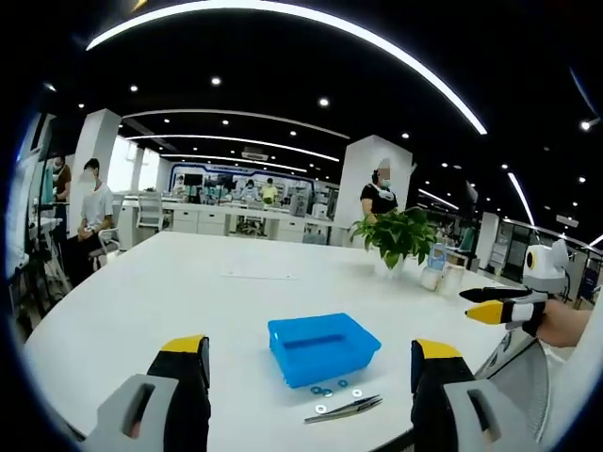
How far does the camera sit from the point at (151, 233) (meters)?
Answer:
2.071 meters
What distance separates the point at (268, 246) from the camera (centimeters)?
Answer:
105.2 centimeters
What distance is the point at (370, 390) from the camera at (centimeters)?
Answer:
24.6 centimeters
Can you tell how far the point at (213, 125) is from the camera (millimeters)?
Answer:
3516 millimeters
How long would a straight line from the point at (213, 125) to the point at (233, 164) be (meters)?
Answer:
1.591 meters
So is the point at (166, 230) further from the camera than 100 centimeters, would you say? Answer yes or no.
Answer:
yes
